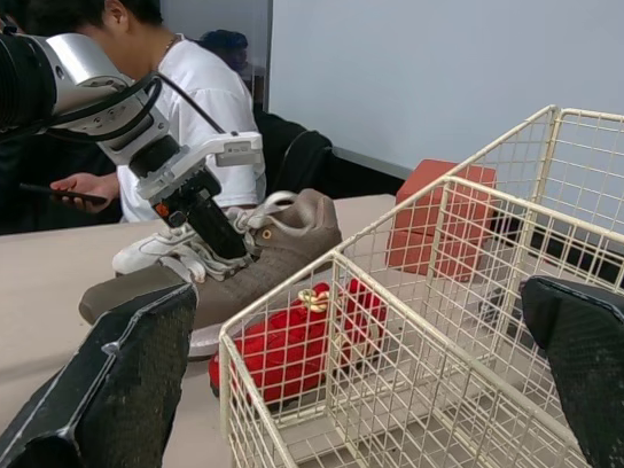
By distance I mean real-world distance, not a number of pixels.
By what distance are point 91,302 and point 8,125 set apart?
0.132 metres

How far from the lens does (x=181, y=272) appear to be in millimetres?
367

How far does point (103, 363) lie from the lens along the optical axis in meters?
0.064

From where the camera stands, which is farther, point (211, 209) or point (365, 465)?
point (211, 209)

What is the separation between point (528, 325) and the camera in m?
0.095

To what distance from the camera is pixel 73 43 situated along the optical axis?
311mm

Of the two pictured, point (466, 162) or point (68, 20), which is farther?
point (68, 20)

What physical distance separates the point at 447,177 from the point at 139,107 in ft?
0.769

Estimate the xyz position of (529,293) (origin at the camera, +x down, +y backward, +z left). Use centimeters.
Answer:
(1.3, -9.4, -4.7)

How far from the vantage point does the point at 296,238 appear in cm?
39.9

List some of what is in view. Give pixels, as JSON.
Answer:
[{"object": "white shirt", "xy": [182, 85]}]

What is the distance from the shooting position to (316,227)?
1.346ft

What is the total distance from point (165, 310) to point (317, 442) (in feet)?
0.755

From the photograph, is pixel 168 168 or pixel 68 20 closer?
pixel 168 168

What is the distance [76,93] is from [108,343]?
293 millimetres

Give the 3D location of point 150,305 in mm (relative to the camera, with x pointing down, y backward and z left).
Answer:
(13, -80, 29)

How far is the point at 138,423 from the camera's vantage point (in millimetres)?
69

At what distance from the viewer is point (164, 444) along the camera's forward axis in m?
0.082
